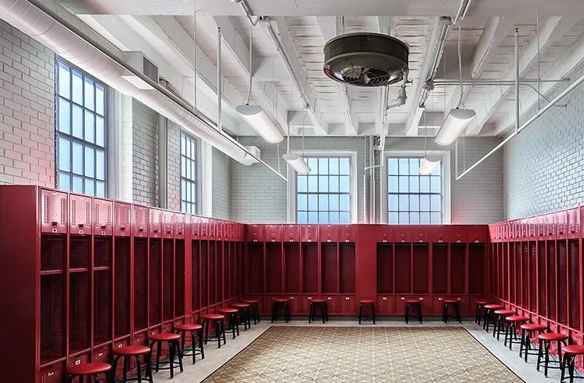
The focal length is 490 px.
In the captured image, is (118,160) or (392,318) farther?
(392,318)

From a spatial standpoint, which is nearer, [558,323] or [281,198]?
[558,323]

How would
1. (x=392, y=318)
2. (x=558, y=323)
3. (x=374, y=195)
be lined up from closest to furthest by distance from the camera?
1. (x=558, y=323)
2. (x=392, y=318)
3. (x=374, y=195)

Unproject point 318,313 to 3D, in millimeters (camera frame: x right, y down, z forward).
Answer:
(641, 2746, 10862)

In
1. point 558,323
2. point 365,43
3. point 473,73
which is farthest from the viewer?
point 473,73

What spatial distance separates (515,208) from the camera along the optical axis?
10.4 metres

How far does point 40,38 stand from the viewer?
4.39m

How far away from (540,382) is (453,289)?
494 centimetres

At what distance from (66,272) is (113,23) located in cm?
319

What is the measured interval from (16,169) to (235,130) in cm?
721

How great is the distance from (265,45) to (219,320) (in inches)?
190

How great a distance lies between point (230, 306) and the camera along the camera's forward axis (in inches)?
393

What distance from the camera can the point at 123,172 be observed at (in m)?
7.89

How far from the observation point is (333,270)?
1076 centimetres

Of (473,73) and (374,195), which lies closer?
(473,73)

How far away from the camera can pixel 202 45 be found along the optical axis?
23.3 ft

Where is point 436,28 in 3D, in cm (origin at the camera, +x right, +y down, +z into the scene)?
(153, -168, 508)

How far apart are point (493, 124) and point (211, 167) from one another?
21.5 feet

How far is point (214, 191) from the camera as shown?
11.6 m

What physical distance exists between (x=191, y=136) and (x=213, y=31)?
4890 mm

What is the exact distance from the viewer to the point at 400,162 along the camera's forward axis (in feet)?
40.6

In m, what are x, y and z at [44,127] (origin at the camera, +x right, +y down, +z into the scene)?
(-2.61, -0.66, 5.91)

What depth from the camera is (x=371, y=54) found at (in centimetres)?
342
